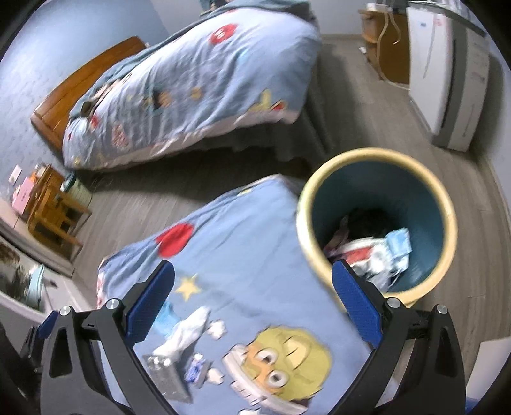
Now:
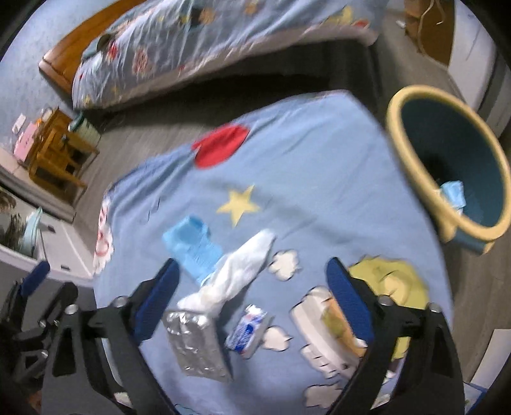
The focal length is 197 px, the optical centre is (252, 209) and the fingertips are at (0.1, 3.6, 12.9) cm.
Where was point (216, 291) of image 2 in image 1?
[172, 344]
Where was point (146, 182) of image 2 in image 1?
[128, 264]
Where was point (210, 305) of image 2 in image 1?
[170, 353]
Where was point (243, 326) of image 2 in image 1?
[193, 367]
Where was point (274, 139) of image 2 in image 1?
[212, 234]
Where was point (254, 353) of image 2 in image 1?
[202, 385]
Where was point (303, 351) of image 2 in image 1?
[232, 386]
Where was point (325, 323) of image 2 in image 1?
[245, 368]
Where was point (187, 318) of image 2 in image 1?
[158, 360]
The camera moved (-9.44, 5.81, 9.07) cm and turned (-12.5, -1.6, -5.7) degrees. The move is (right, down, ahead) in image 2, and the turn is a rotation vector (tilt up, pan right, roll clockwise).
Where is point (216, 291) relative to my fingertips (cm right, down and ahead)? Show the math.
In image 1: (172, 344)
Lens distortion: too large to triangulate
Depth ≈ 17.3 cm
Right of the camera ≈ -3.5 cm
Down from the camera ≈ 7.8 cm
Offset = (right, down, depth) - fingertips = (-3.5, 7.8, 17.3) - (0.1, 3.6, 12.9) = (-3.6, 4.2, 4.4) cm
Between the fingers? no
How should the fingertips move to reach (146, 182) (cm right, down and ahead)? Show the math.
In image 1: (128, 264)
Lens distortion: too large to triangulate
Depth ≈ 29.3 cm
Right of the camera ≈ -17.8 cm
Down from the camera ≈ -4.5 cm
Offset = (right, down, depth) - fingertips = (-17.8, -4.5, 29.3) - (0.1, 3.6, 12.9) = (-17.9, -8.1, 16.4) cm
Between the fingers? no
